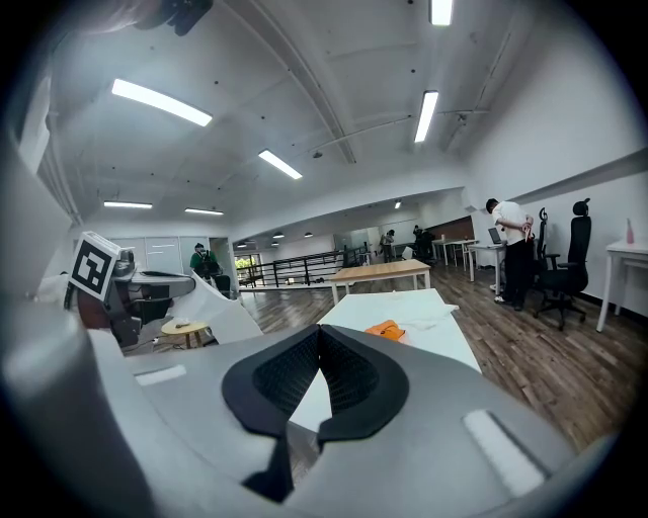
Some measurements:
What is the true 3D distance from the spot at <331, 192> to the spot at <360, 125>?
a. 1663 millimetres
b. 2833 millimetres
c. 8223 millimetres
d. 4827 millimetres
a
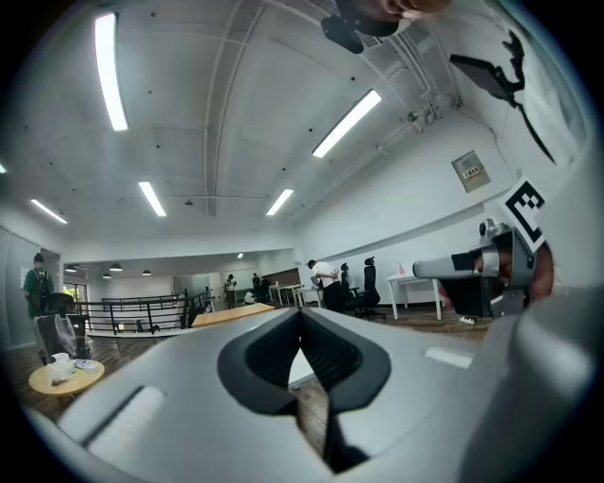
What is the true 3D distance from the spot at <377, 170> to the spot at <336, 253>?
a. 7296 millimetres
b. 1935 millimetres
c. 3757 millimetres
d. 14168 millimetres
b
